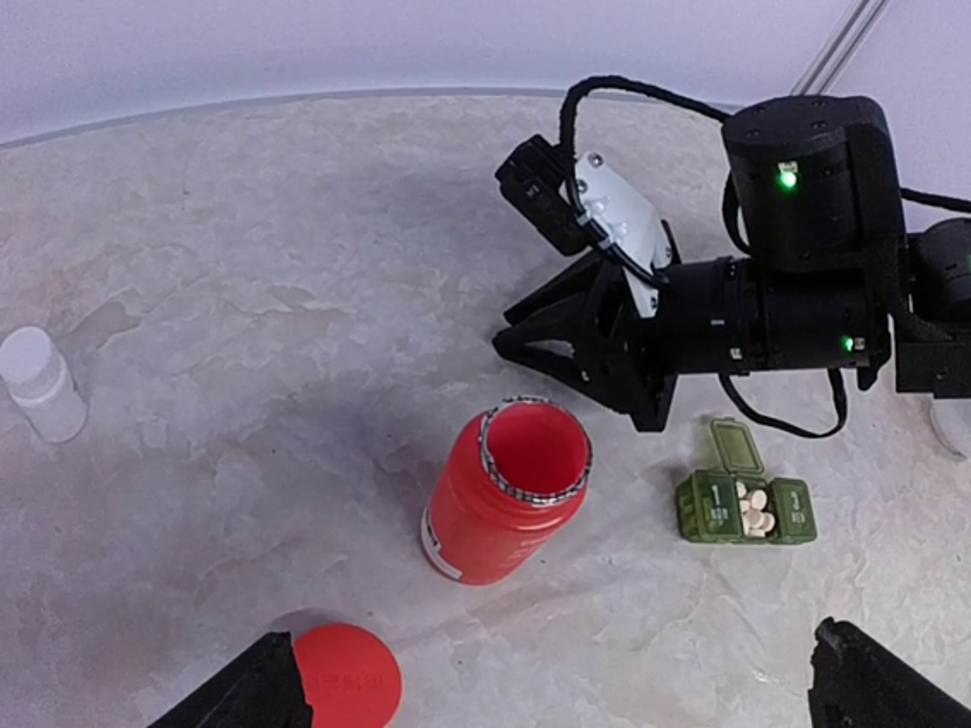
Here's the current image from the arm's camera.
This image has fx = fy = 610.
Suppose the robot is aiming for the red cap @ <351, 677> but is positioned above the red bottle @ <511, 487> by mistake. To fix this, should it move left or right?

left

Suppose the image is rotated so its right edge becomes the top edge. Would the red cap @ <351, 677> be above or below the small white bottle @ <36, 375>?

above

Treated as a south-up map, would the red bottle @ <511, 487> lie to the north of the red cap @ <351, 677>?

no

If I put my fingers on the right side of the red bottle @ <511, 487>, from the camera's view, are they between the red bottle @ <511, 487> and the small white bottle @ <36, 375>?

no

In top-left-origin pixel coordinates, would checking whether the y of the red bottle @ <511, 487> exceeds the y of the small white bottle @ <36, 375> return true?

yes

